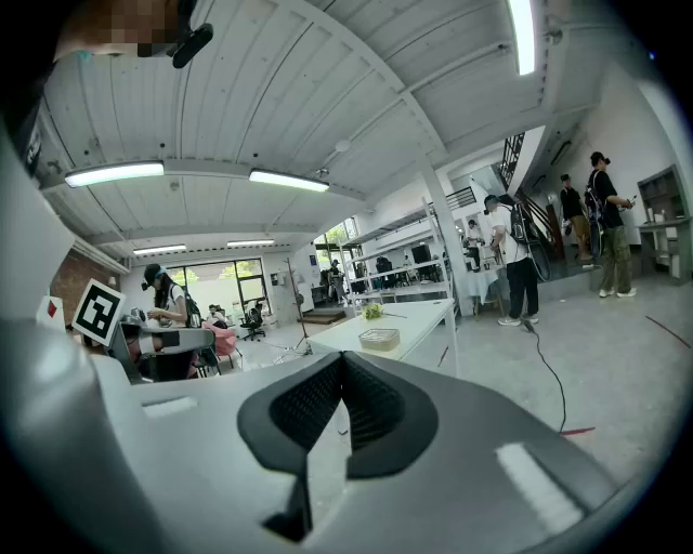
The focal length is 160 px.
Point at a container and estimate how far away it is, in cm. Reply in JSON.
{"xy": [379, 340], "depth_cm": 58.8}
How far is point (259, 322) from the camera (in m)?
4.292
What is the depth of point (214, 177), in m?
1.814
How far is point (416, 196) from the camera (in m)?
5.808
